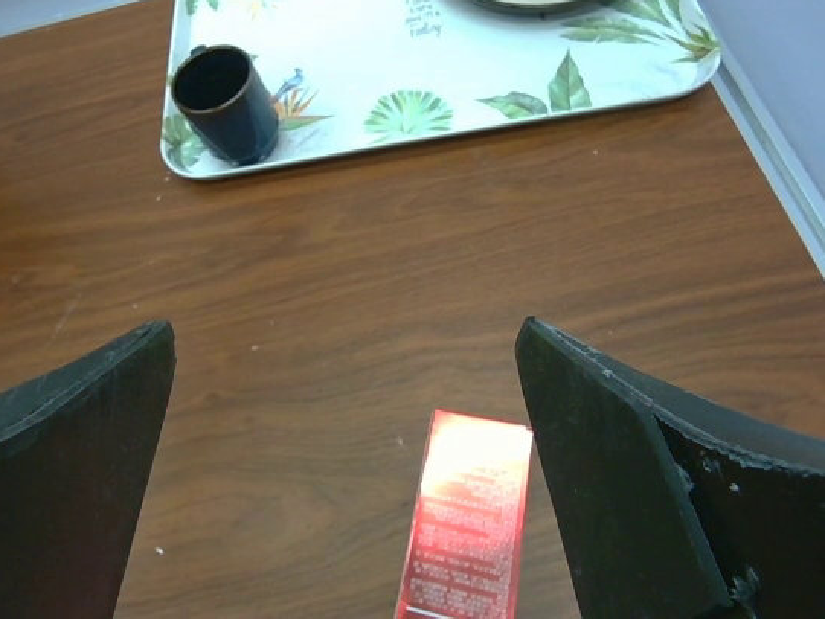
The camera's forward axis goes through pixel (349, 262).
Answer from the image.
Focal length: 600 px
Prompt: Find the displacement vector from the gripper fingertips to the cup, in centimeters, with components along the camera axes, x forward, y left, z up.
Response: (30.5, 8.1, 11.1)

